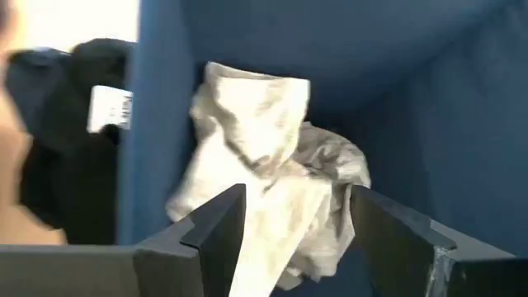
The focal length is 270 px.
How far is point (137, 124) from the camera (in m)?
0.10
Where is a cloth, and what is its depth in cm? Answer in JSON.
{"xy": [248, 110], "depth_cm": 19.7}
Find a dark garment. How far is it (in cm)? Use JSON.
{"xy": [68, 181], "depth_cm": 27.7}
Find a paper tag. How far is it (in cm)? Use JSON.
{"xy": [110, 104], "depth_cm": 26.3}
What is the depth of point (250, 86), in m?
0.20
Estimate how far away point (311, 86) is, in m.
0.24
